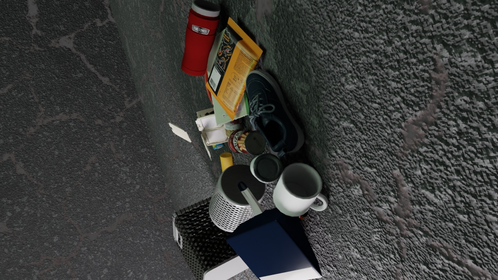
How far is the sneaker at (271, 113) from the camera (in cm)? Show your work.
Edges: (250, 71), (292, 152)
Physical size across the line of sight ≈ 21.0 cm
Apparent size = √((292 - 250)² + (152 - 71)²) = 91 px
Focal length ≈ 360 px
Depth = focal length × physical size / apparent size = 360 × 21.0 / 91 = 83.1 cm
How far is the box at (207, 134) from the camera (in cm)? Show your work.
Edges: (168, 123), (211, 159)
Physical size across the line of sight ≈ 18.0 cm
Apparent size = √((211 - 168)² + (159 - 123)²) = 56 px
Depth = focal length × physical size / apparent size = 360 × 18.0 / 56 = 115.7 cm
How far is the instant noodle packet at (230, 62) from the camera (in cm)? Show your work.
Edges: (229, 18), (232, 120)
Physical size across the line of sight ≈ 27.2 cm
Apparent size = √((232 - 229)² + (120 - 18)²) = 102 px
Depth = focal length × physical size / apparent size = 360 × 27.2 / 102 = 96.0 cm
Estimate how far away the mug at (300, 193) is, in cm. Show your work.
Edges: (273, 200), (327, 200)
Physical size across the line of sight ≈ 12.4 cm
Apparent size = 327 - 273 = 54 px
Depth = focal length × physical size / apparent size = 360 × 12.4 / 54 = 82.7 cm
